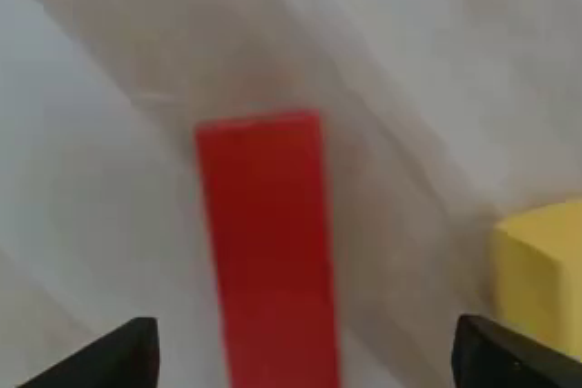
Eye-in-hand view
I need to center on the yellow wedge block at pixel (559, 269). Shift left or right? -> right
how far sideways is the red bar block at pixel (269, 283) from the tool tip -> left 7 millimetres
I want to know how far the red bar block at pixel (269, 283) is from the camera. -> 125 millimetres
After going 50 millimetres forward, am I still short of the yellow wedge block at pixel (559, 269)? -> no
